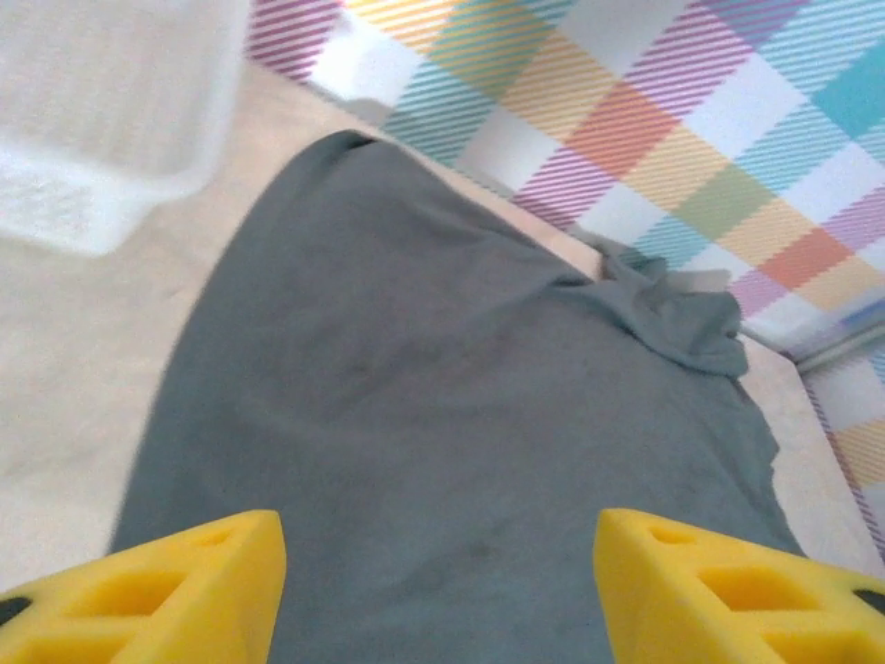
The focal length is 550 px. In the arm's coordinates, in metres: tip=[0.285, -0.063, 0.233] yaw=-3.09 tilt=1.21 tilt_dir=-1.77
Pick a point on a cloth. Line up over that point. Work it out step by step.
Cloth: at (443, 389)
Going straight down, the gripper lands: below the picture
Gap right in the picture: about 0.139 m
Gap up in the picture: about 0.191 m
Picture right, in the arm's axes = (cos(yaw), sin(yaw)) = (cos(-3.09), sin(-3.09)) = (-0.999, -0.052)
Picture up, in the arm's axes = (-sin(yaw), cos(yaw)) = (0.052, -0.999)
Move = gap right * picture right + gap up * picture up = 0.139 * (-0.999, -0.052) + 0.191 * (0.052, -0.999) = (-0.129, -0.198) m
Target = tip + move = (0.285, -0.063) + (-0.129, -0.198) = (0.156, -0.261) m
Length of the move = sqrt((-0.129)^2 + (-0.198)^2) = 0.236 m
Lined up already (within 0.02 m)? 0.236 >= 0.02, so no
